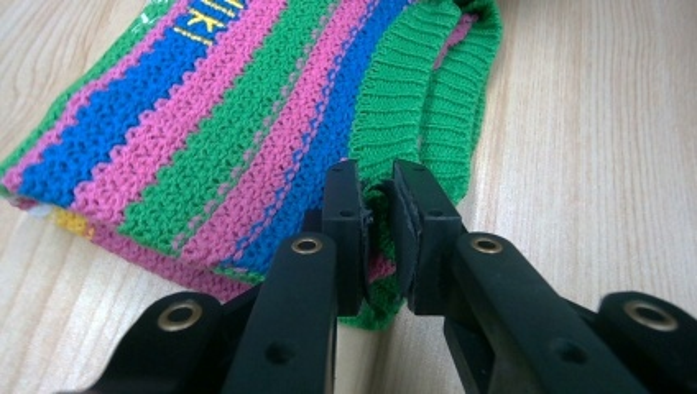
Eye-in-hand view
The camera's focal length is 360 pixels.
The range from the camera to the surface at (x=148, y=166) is 4 in.
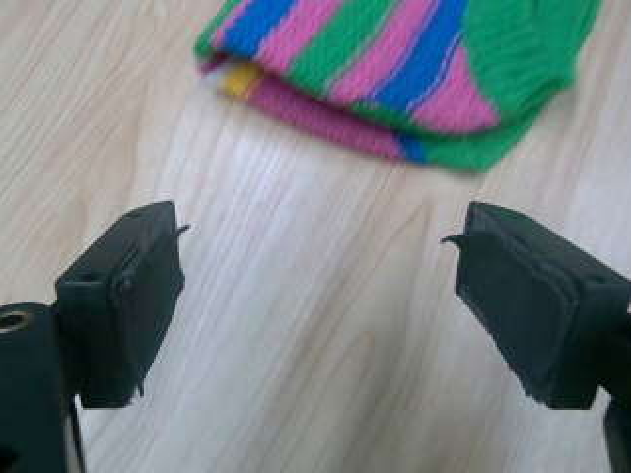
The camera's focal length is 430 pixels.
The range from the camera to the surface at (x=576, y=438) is 5 in.
